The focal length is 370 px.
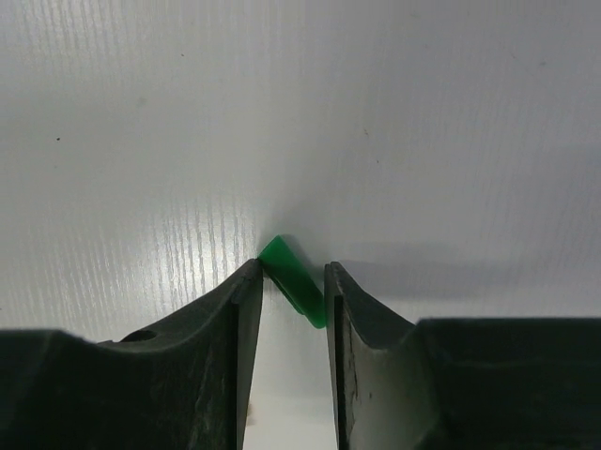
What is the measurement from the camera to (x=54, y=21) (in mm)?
126

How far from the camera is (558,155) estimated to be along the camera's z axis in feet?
0.432

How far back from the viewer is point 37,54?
0.130 m

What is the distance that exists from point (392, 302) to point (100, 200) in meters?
0.126

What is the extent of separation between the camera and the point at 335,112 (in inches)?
5.16

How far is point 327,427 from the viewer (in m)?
0.178

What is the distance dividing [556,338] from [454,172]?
0.107 metres

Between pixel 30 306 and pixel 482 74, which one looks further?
pixel 30 306

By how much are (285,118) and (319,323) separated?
8.4 cm

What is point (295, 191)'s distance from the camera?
0.141 m

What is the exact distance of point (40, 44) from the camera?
0.129 metres

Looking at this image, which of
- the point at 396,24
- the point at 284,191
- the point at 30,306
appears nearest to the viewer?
the point at 396,24

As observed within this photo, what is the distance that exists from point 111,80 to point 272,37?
0.060 m

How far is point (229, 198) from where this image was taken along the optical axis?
0.143m

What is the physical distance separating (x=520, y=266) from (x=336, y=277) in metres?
0.079

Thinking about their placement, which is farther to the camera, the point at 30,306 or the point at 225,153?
the point at 30,306

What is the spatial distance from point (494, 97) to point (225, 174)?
10.0 centimetres

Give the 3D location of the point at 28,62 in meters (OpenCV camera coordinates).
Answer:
(-0.100, -0.057, 0.131)

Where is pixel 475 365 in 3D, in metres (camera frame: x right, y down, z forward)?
(0.016, 0.014, 0.036)

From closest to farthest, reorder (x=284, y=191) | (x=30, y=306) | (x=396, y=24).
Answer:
(x=396, y=24) → (x=284, y=191) → (x=30, y=306)

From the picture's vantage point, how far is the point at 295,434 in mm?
181

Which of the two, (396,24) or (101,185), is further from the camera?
(101,185)

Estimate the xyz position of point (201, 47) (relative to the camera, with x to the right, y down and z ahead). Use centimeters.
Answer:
(-3.7, -6.0, 12.6)
